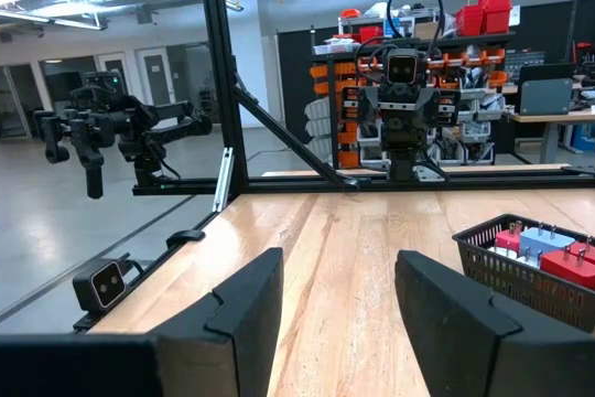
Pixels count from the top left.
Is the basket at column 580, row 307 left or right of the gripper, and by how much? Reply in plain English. 239 millimeters right to line up with the basket at column 580, row 307.
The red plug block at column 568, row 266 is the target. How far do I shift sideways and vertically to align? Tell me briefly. Just 243 millimeters right and 122 millimeters down.
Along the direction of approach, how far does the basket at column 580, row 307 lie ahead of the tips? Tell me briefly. I'd say 169 millimeters.
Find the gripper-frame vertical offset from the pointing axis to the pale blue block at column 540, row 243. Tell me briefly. Shift 123 millimeters down.
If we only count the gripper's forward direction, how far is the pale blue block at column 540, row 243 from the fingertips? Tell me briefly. About 250 millimeters.
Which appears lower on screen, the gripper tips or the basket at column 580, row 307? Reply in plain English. The basket at column 580, row 307 is lower in the 2D image.
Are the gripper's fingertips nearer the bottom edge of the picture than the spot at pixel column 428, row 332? No.
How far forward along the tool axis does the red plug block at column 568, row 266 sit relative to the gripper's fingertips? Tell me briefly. About 198 millimeters.
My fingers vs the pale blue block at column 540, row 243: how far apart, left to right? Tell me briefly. Estimate: 248 millimeters right.
